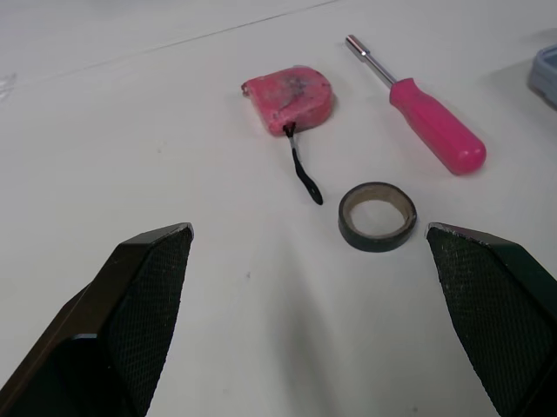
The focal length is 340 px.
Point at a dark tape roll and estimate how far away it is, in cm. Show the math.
Pixel: (381, 191)
Edges: (338, 217), (416, 217)
Apparent span = 416 − 338 = 78 px
True span ≈ 4.1 cm
Depth = focal length × true span ÷ apparent span = 340 × 4.1 ÷ 78 = 17.9 cm
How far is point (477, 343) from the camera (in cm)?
7.7
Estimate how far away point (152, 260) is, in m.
0.072
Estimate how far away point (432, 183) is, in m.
0.199
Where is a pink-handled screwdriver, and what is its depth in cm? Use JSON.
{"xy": [451, 141], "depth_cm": 20.2}
